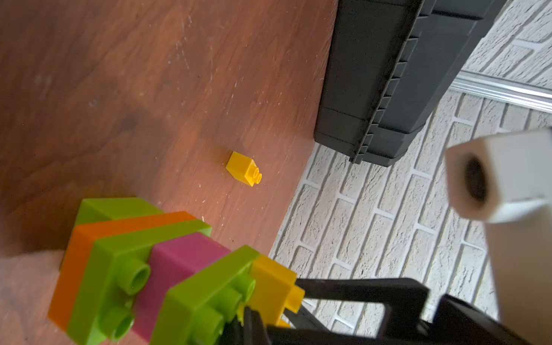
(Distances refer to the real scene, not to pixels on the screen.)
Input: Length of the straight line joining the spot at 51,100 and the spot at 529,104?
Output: 95 cm.
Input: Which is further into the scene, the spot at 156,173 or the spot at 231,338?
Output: The spot at 156,173.
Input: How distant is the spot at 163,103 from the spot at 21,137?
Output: 6 cm.
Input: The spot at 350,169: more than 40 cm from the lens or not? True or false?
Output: True.
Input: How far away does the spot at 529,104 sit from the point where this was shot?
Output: 71 cm.
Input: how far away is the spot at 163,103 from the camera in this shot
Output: 11 cm.
